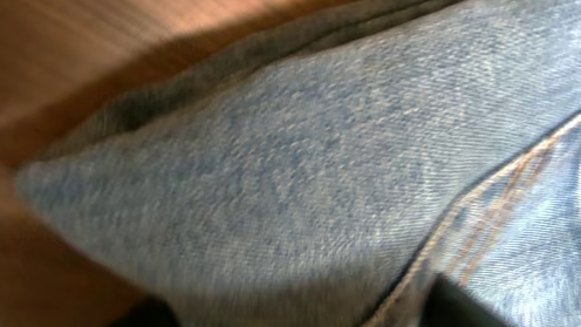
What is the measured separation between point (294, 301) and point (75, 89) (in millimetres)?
71

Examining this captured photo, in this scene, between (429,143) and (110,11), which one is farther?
(429,143)

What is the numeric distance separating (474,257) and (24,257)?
127 millimetres

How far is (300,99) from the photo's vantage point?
3.78 inches

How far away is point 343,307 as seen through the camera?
10.2 cm

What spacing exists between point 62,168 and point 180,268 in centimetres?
3.3

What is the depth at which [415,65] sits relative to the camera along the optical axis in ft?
0.34

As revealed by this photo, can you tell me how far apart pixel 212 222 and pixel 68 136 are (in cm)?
3.6

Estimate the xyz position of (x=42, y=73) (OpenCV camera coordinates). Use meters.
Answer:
(-0.050, -0.018, 0.080)

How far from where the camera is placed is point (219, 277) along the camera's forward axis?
0.09 metres

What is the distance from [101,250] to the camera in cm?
8.8

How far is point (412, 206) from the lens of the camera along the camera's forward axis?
0.11 metres

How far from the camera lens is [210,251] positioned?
9.2 cm

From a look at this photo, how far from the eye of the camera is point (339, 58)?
0.325ft

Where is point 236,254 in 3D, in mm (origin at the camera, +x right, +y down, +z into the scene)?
(-13, 22, 93)

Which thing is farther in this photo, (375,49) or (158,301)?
(375,49)

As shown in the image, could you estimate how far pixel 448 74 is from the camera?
10.8 cm

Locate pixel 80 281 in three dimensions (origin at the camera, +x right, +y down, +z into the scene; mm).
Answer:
(-48, 27, 92)

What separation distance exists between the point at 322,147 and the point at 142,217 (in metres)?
0.05

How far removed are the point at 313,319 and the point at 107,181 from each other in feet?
0.20

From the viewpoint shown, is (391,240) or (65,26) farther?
(391,240)
